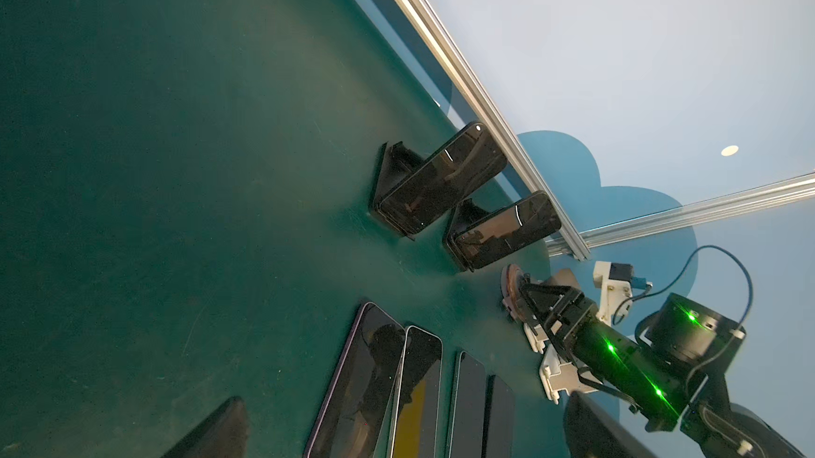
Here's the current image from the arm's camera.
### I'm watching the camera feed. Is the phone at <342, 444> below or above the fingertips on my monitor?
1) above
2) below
2)

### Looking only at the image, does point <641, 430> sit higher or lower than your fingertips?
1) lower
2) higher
1)

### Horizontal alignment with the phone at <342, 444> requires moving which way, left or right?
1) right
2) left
2)

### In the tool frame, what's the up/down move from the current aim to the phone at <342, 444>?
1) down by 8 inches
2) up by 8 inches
1)

